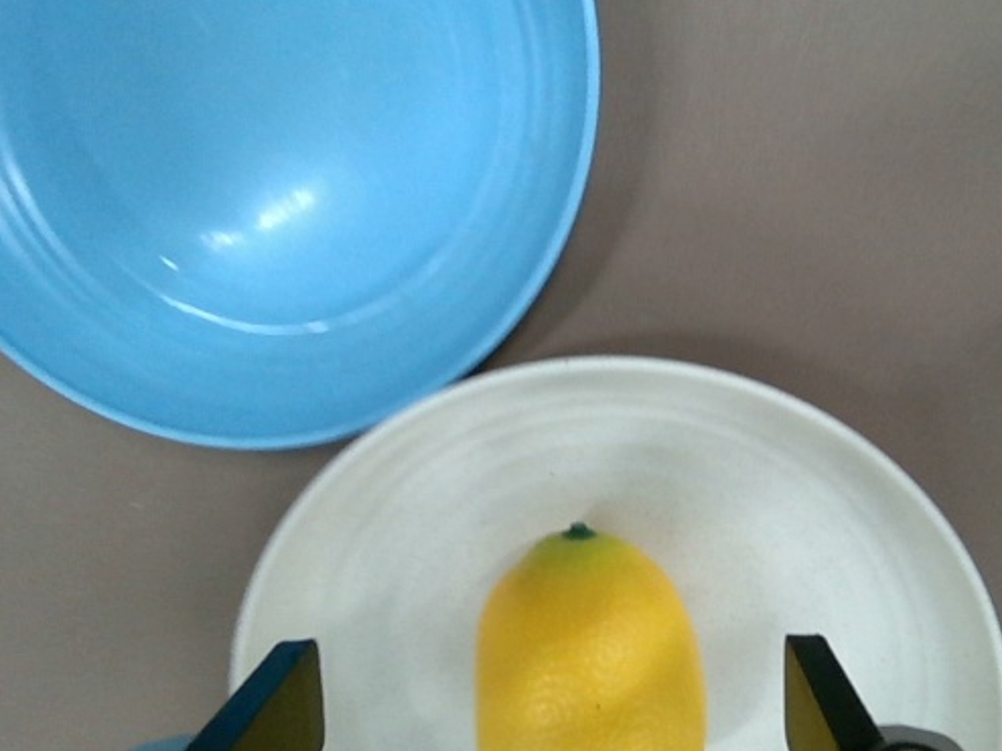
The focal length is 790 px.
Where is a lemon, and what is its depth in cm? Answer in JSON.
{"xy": [589, 674], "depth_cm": 19.3}
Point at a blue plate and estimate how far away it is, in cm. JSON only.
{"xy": [272, 118], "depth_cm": 22.8}
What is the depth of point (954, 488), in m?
0.24
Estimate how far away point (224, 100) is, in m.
0.23
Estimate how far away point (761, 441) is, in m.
0.22
